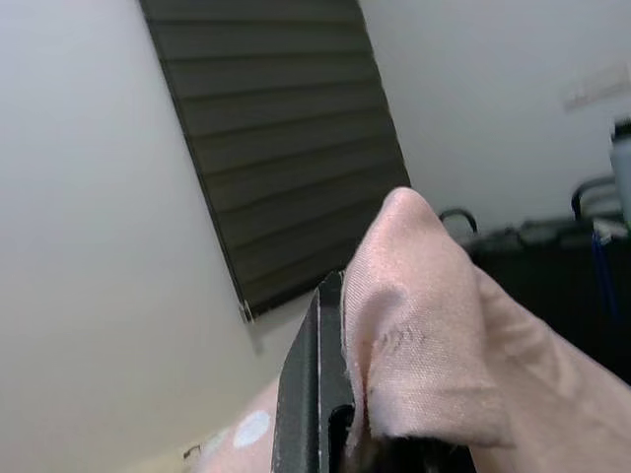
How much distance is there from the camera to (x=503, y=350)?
10.5 centimetres

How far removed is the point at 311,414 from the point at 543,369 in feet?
0.23

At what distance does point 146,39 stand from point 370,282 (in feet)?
4.02

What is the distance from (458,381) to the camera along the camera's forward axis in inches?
2.39

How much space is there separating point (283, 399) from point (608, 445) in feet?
0.28

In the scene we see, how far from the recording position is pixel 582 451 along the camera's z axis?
0.310ft

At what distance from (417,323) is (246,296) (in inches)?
43.81

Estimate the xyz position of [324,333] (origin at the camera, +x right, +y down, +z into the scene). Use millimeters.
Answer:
(2, 20, 76)

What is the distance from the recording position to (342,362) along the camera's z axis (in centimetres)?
6.9

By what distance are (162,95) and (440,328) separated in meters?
1.17

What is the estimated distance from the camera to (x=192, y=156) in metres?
1.10

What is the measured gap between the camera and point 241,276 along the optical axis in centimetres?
113.8

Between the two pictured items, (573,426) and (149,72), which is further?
(149,72)

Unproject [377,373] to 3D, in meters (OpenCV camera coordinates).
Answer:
(0.010, 0.023, 0.065)

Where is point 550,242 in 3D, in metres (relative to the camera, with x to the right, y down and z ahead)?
(0.561, 0.028, 0.951)

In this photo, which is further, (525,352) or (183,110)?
(183,110)

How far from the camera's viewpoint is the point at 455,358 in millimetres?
63

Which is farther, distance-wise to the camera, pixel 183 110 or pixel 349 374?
pixel 183 110

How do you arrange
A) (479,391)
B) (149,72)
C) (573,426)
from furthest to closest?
(149,72) > (573,426) > (479,391)

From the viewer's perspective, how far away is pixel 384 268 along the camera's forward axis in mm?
73

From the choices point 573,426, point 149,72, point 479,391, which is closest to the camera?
point 479,391

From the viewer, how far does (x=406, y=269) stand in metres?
0.07
